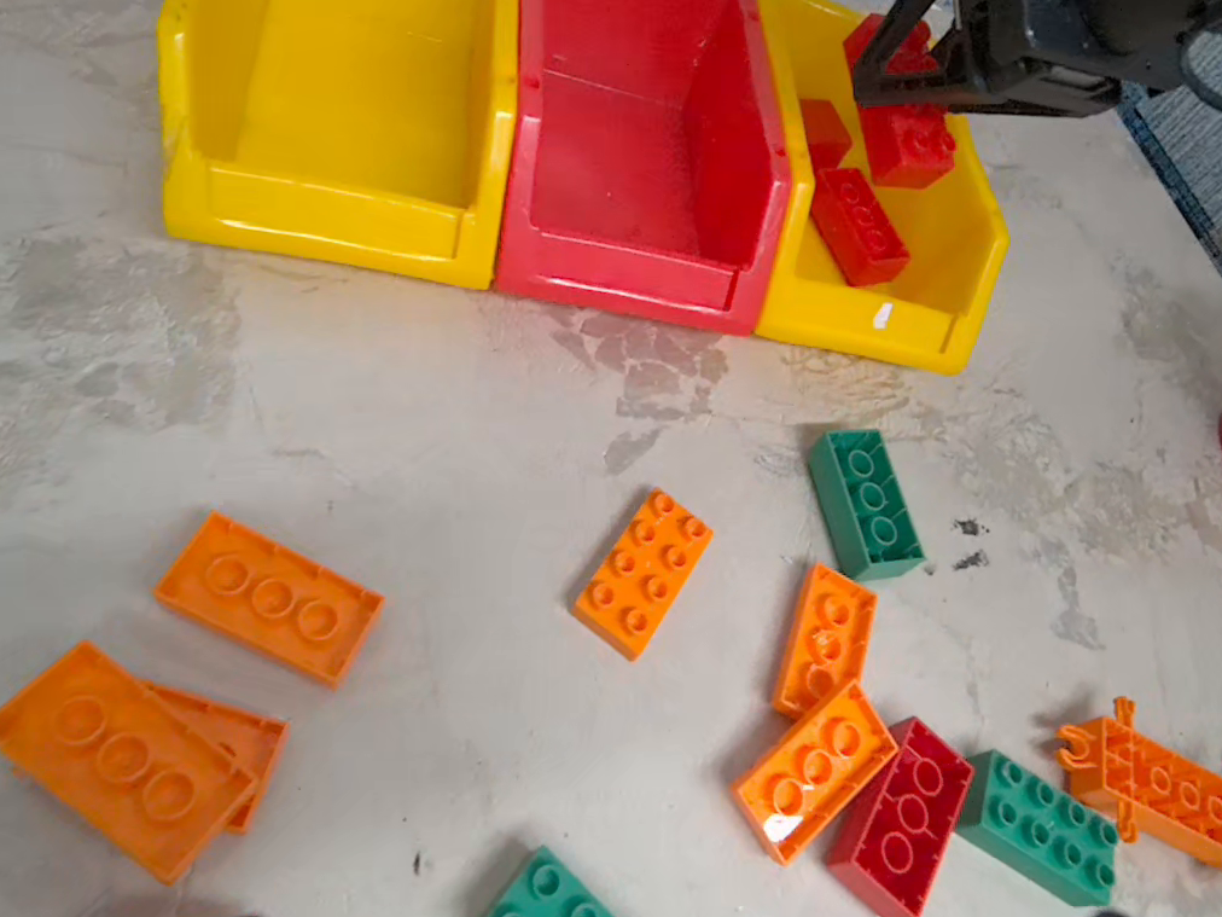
1. To bring the orange brick at pixel (242, 582) into the middle of the view after focusing on the green lego at pixel (878, 547), should I tell the operator to pan left or right?
[A] left
[B] right
A
2. In the camera image, which way does the gripper travel when it goes straight from the green lego at pixel (878, 547) over to the orange brick at pixel (242, 582): right or left?
[A] left
[B] right
A
